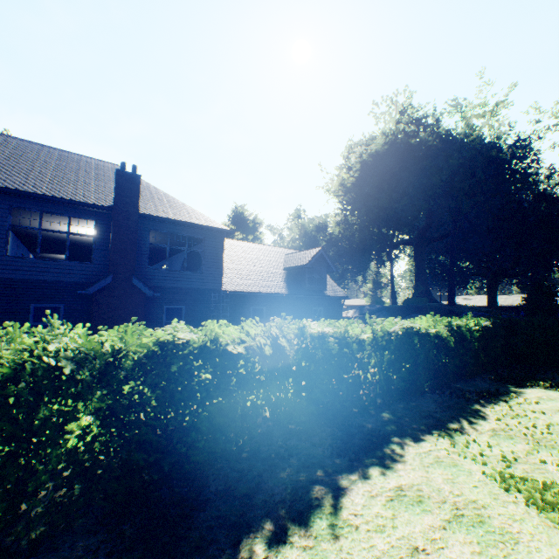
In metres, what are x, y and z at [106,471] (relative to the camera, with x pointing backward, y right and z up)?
(-4.09, -2.54, -2.81)

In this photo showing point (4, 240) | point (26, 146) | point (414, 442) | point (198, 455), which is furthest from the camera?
point (26, 146)

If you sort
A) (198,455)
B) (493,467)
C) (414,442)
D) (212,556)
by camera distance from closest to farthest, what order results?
(212,556) < (198,455) < (493,467) < (414,442)

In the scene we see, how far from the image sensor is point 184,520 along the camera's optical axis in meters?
3.72

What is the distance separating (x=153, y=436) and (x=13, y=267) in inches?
429

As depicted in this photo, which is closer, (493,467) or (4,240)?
(493,467)

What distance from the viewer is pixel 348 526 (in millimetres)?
3688

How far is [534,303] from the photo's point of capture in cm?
2089

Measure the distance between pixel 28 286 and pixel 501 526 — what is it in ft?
49.4

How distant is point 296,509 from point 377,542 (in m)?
1.09

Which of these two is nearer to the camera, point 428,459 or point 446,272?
point 428,459

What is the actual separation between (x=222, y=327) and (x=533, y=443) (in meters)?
7.44

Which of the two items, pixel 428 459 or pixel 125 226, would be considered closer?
pixel 428 459

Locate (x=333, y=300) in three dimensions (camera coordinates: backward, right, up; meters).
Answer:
(-21.14, 4.06, -1.55)

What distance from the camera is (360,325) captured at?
9367 millimetres

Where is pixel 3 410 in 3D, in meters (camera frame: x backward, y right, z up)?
(-3.50, -3.45, -1.65)

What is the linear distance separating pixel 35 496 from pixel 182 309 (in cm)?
1112

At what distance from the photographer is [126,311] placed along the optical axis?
12445 mm

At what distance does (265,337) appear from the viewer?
18.6ft

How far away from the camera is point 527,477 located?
15.7 ft

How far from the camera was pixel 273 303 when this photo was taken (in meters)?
17.9

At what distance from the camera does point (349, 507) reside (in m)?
3.95

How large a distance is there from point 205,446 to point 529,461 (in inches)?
247
